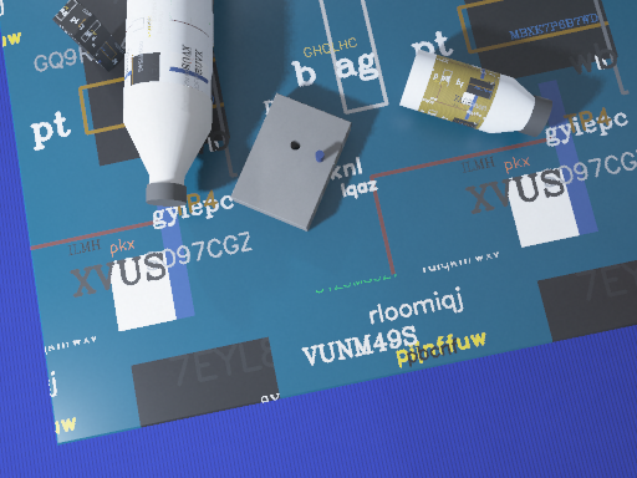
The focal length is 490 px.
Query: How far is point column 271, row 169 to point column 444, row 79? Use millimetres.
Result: 151 millimeters
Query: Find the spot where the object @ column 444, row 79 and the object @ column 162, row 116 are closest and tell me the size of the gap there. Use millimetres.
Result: 151 millimeters
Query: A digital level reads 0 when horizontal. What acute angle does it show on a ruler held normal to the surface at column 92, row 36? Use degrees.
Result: 0°
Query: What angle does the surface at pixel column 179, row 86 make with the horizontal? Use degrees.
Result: 32°
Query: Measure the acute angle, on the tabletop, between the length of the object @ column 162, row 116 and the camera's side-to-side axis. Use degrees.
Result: 89°
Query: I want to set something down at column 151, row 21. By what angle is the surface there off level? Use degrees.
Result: 6°
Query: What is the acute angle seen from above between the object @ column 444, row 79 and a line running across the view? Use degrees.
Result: 19°
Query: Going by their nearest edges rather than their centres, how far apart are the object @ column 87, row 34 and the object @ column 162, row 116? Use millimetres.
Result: 17 millimeters
